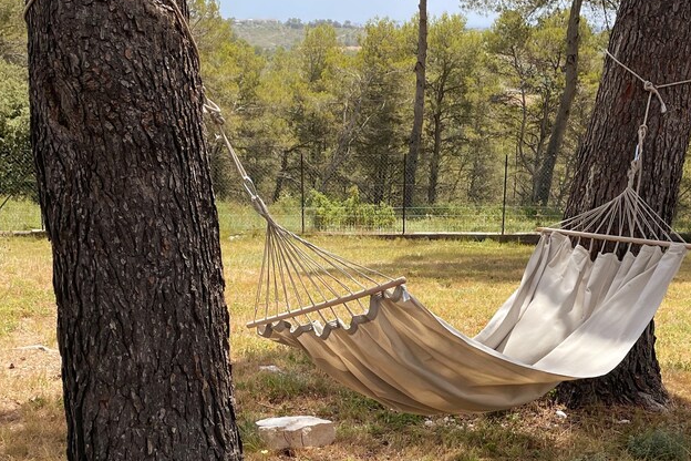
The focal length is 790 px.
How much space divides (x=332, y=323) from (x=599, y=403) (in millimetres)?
1532

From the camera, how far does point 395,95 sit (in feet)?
65.5

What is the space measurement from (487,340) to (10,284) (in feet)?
14.7

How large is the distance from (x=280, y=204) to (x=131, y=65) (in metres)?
10.4

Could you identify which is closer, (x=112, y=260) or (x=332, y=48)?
(x=112, y=260)

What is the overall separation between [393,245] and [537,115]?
44.1ft

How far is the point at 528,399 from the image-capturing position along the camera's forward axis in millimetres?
2452

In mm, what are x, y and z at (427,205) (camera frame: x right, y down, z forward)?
(1193, -352, 11380)

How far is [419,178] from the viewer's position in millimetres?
21620

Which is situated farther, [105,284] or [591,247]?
[591,247]

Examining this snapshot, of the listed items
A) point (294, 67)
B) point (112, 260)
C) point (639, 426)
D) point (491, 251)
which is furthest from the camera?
point (294, 67)

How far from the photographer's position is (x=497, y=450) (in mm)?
2894

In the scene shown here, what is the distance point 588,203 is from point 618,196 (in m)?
0.24

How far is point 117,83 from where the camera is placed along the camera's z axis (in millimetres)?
1817

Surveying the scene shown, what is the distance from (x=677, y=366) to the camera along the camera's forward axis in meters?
3.91

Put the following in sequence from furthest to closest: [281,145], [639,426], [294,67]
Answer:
[294,67] → [281,145] → [639,426]

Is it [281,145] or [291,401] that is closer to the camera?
[291,401]

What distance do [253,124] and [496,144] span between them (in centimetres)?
802

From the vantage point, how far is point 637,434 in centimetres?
297

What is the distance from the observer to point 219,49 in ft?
72.6

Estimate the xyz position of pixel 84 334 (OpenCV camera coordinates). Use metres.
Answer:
(-0.61, 0.24, 1.89)

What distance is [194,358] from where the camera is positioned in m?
1.94

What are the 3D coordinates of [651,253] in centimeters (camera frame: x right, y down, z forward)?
(112, 8, 284)
